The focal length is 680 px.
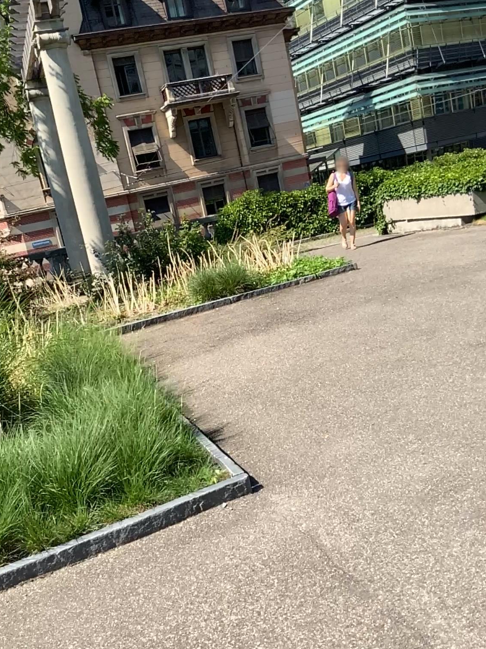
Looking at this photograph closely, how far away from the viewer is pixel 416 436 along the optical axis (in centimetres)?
351

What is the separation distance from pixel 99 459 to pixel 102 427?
0.16m

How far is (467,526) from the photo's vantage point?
2569 mm

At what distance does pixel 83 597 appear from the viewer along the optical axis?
272 cm

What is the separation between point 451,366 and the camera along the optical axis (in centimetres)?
445

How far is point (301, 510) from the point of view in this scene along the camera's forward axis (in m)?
3.03

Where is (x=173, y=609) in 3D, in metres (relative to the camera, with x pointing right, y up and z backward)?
(-0.26, -1.05, -2.50)

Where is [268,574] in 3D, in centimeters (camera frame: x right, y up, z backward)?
(10, -95, -258)

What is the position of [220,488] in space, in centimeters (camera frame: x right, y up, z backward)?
(-11, -80, -331)

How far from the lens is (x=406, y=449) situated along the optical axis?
3386 millimetres

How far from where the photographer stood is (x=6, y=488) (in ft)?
10.6

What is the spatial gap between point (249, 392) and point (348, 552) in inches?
86.3

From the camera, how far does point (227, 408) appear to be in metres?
4.48

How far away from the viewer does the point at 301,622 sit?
2257mm
